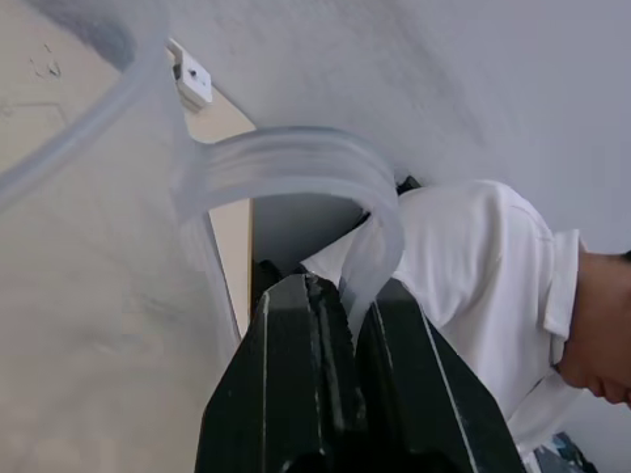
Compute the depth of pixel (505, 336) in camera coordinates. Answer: Approximately 702 millimeters
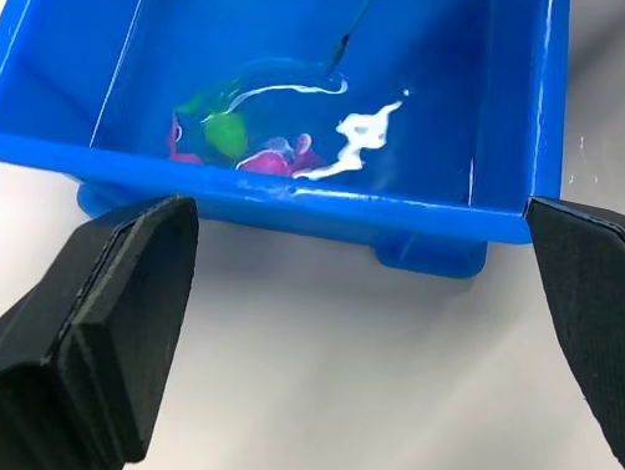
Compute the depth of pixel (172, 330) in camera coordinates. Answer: Approximately 82 millimeters
